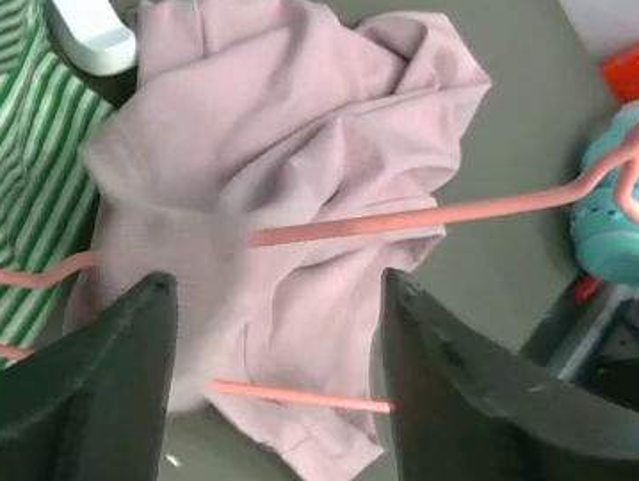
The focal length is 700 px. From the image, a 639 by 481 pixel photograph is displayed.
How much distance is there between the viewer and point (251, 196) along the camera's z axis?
370mm

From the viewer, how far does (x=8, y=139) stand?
0.302 m

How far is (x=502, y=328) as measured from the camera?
522mm

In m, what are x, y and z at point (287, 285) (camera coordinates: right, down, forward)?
(-0.019, 0.026, 0.406)

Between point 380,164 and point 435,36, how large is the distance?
0.110 meters

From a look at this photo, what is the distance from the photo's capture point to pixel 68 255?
0.333 meters

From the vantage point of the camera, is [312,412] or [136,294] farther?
[312,412]

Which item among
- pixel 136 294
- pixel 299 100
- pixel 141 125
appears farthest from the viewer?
pixel 299 100

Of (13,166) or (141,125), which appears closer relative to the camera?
(13,166)

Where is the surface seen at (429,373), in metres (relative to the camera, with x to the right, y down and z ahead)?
(0.015, 0.018, 0.098)

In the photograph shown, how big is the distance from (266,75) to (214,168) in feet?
0.235

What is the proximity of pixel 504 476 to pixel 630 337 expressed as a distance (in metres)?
0.584

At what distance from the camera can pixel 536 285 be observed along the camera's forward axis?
55.5 cm

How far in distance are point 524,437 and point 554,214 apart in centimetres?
55.4

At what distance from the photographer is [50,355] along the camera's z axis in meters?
0.096

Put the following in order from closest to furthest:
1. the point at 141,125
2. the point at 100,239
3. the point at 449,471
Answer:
the point at 449,471 < the point at 100,239 < the point at 141,125

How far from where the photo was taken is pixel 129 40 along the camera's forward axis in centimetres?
35.5

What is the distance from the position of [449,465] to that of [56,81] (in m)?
0.316

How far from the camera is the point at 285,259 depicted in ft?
1.205

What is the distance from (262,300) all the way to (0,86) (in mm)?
163

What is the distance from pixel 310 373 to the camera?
409 millimetres

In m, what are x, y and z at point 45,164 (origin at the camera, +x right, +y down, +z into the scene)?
(-0.135, -0.037, 0.333)
